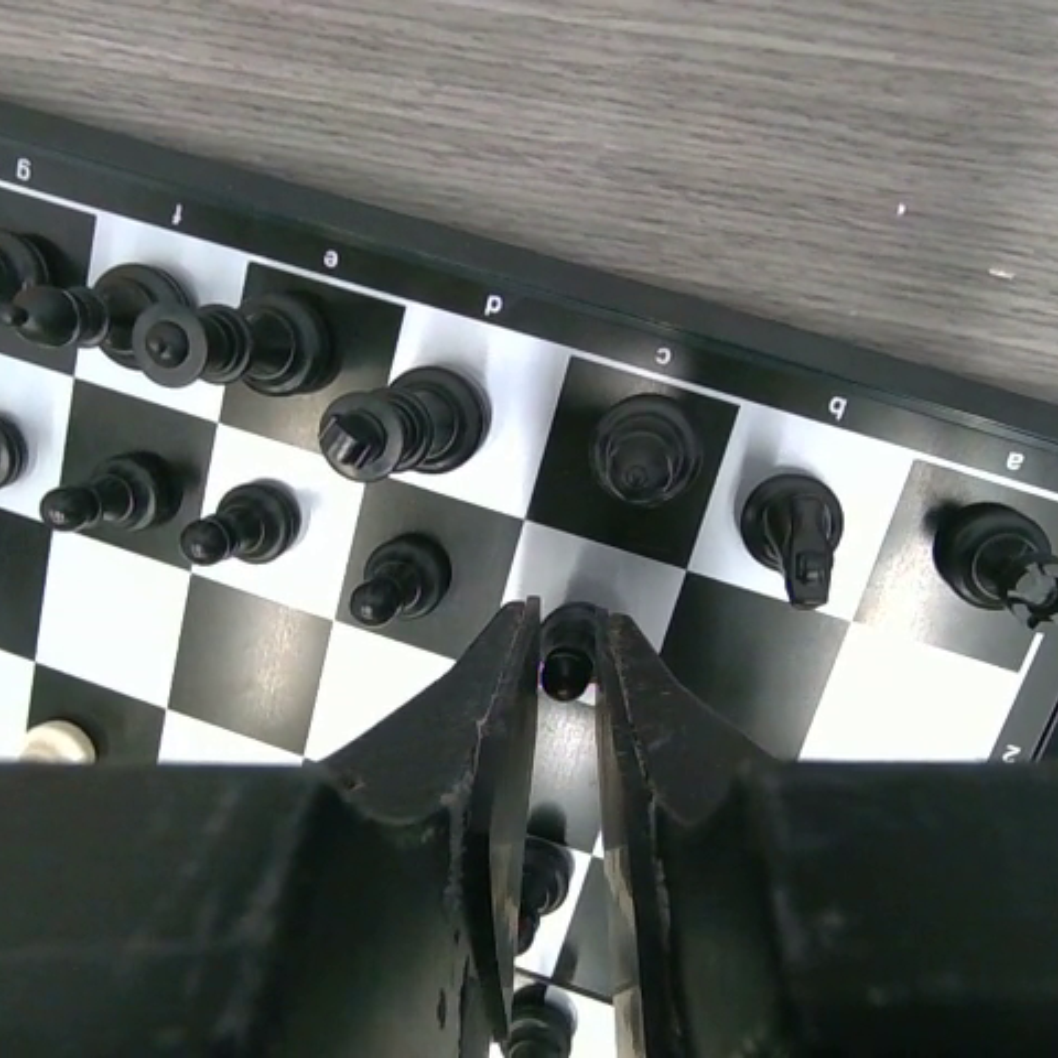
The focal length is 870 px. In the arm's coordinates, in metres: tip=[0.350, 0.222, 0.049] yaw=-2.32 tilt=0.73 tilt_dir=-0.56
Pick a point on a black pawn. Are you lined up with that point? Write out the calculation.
Black pawn: at (567, 660)
Going straight down, the gripper lands at: (563, 630)
Error right in the picture ≈ 0.002 m
Error up in the picture ≈ -0.004 m
Picture right, in the arm's axes = (cos(yaw), sin(yaw)) = (cos(-2.32), sin(-2.32)) = (-0.681, -0.732)
Picture up, in the arm's axes = (-sin(yaw), cos(yaw)) = (0.732, -0.681)
Move = error right · picture right + error up · picture up = 0.002 · (-0.681, -0.732) + (-0.004) · (0.732, -0.681) = (-0.004, 0.001) m
New position = tip + move = (0.350, 0.222) + (-0.004, 0.001) = (0.346, 0.223) m
Distance to move = √((-0.004)² + 0.001²) = 0.004 m
Lined up (within 0.02 m)? 0.004 < 0.02, so yes
